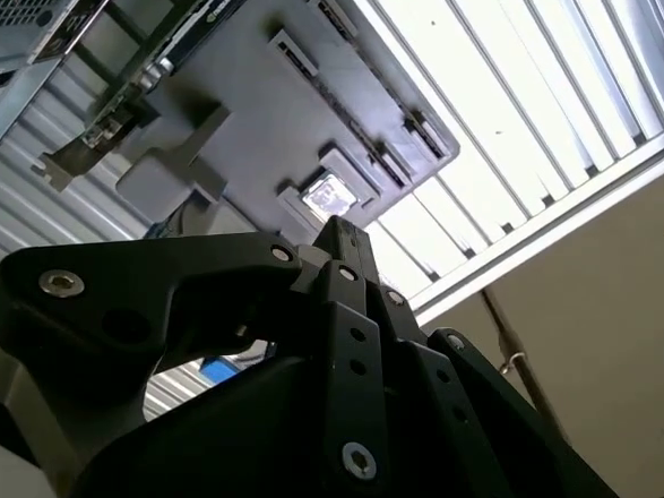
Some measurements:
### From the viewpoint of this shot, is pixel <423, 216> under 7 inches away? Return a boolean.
False

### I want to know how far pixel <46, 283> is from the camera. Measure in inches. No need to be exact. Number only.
3

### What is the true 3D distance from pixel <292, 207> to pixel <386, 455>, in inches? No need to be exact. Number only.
12

